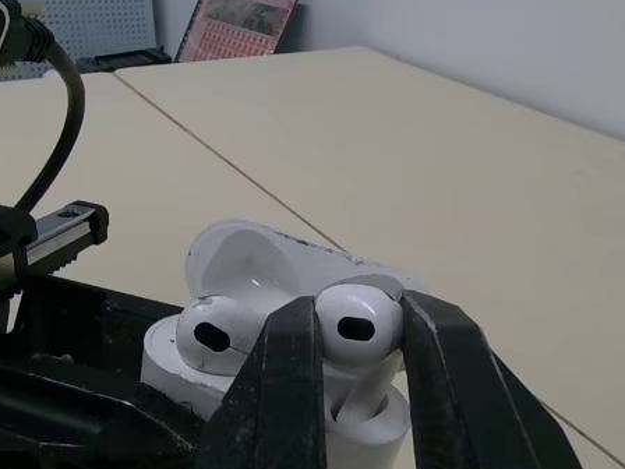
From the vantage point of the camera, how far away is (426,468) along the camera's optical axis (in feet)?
0.24

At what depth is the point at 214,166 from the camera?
19.14 inches

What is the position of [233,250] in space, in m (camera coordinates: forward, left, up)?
(0.112, 0.016, -0.003)

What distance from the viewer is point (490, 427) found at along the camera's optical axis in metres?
0.06

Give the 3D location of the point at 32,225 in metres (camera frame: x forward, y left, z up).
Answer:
(0.135, 0.069, 0.002)

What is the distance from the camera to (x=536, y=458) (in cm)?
6.0

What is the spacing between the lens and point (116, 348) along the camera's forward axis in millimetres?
128

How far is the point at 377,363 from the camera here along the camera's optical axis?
9.2 cm

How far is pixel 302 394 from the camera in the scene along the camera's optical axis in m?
0.07

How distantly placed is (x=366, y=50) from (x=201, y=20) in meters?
0.38

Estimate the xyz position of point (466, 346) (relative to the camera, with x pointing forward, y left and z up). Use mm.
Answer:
(74, -21, -16)

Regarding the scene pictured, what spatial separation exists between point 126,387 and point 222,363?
0.059 ft

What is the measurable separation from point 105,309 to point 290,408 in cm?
7.8

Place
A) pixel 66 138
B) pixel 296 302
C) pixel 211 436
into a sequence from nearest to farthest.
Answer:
pixel 211 436 → pixel 296 302 → pixel 66 138

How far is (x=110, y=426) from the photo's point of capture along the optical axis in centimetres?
9.3

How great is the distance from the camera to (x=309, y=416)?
0.06 meters

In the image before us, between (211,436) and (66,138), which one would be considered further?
(66,138)

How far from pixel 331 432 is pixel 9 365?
0.208 ft

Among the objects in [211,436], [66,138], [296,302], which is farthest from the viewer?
[66,138]

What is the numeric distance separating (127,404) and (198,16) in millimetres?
1092

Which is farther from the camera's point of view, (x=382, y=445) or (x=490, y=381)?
(x=382, y=445)

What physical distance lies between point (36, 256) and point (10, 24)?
55 mm
